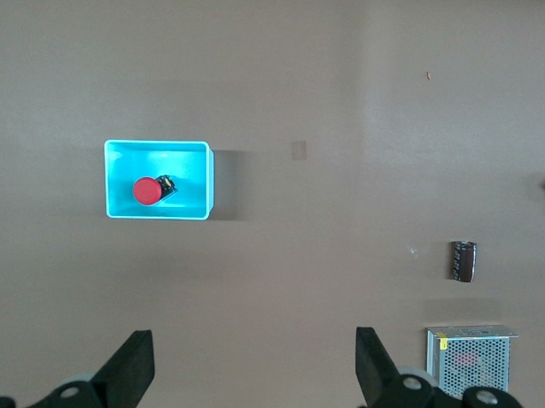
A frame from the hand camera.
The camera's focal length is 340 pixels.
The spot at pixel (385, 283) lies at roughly 55.5 cm from the camera.
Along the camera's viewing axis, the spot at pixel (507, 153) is 53.0 cm out.
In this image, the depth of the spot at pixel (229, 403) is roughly 58.2 cm.
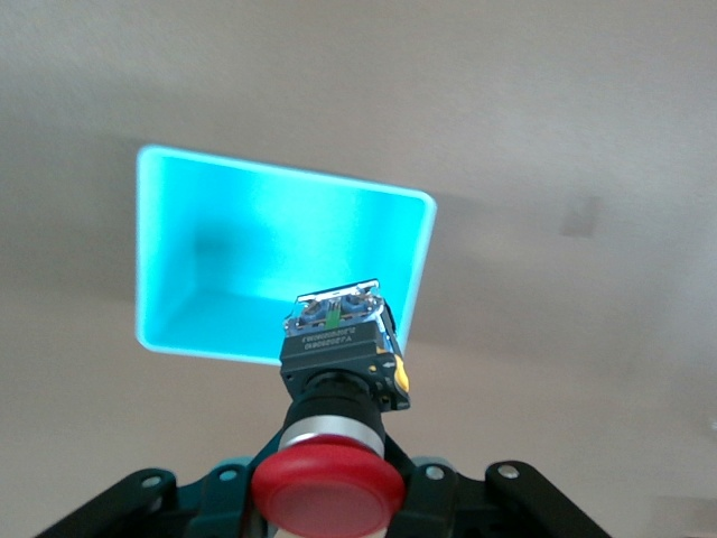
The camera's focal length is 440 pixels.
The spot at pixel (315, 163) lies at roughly 27.6 cm from the camera.
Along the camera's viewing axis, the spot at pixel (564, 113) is 27.6 cm out.
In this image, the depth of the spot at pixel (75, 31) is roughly 24.2 cm.
